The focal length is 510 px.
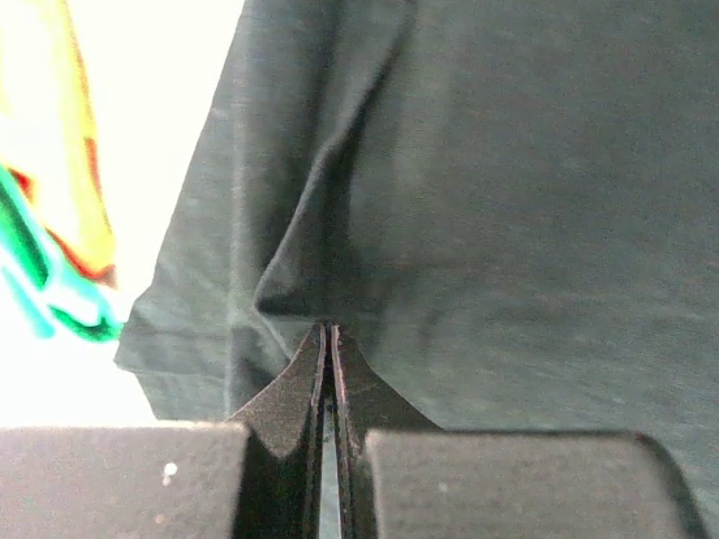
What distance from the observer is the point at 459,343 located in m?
0.149

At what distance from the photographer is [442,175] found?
0.135m

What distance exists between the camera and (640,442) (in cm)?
3.5

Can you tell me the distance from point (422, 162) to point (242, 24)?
2.60 inches

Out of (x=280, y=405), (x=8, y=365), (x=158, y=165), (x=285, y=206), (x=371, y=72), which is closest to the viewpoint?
(x=280, y=405)

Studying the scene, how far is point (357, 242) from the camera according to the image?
158 mm

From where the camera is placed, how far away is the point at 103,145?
224 mm

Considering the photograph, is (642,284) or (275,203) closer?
(642,284)

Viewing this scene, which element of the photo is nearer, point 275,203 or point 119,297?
point 275,203

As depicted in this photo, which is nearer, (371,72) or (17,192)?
(371,72)

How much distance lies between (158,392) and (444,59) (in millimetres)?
238

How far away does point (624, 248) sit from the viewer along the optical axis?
0.118 metres

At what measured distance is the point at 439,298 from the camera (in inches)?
5.79

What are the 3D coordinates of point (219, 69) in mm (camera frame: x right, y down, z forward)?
(-46, -66, 167)

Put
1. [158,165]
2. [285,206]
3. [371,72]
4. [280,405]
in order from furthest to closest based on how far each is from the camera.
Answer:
1. [158,165]
2. [285,206]
3. [371,72]
4. [280,405]

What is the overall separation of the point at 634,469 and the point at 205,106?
6.90 inches

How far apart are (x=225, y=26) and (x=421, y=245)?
0.303 feet

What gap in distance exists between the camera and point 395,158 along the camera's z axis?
0.462 ft

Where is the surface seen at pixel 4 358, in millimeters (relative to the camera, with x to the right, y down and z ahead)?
(-312, 78, 431)

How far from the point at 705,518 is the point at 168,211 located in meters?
0.207

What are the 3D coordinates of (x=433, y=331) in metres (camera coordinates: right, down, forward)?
(0.022, 0.018, 0.153)

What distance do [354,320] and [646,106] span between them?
0.331 feet

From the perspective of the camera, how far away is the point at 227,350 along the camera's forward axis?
0.684 ft
